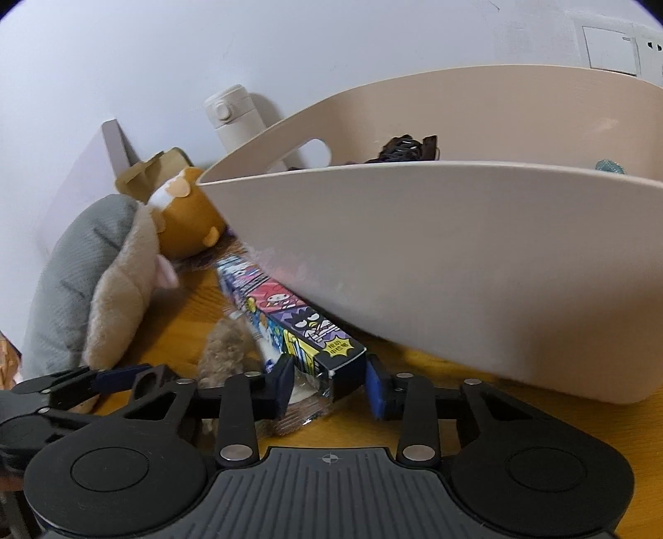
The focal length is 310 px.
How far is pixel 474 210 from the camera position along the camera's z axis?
7.5 cm

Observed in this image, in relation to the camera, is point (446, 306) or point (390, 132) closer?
point (446, 306)

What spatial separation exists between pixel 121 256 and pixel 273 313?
0.212 metres

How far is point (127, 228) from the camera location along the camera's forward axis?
27.5 cm

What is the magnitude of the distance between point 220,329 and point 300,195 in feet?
0.407

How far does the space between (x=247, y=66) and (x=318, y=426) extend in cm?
43.8

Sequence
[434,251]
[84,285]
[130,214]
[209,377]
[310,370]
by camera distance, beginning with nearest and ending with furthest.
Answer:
[434,251], [310,370], [209,377], [84,285], [130,214]

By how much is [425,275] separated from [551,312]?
0.156ft

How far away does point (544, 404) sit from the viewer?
11.6cm

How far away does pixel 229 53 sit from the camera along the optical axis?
1.064 ft

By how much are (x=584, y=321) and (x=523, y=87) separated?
0.193m

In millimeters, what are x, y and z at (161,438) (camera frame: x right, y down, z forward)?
(-38, 33, 57)

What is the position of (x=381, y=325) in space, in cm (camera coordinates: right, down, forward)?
(2.7, 1.7, 15.6)

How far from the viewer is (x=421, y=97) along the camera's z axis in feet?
0.725

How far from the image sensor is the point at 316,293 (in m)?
0.176

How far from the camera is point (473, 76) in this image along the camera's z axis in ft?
0.589

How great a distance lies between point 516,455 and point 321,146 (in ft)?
1.412

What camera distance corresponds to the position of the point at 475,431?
0.066 meters

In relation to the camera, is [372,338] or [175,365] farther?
[175,365]

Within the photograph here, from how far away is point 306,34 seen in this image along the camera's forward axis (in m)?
0.282

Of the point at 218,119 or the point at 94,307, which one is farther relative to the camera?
the point at 218,119

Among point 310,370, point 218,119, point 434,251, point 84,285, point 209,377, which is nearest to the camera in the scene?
point 434,251

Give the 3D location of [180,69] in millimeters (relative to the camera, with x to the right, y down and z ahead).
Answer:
(-237, -353, 358)
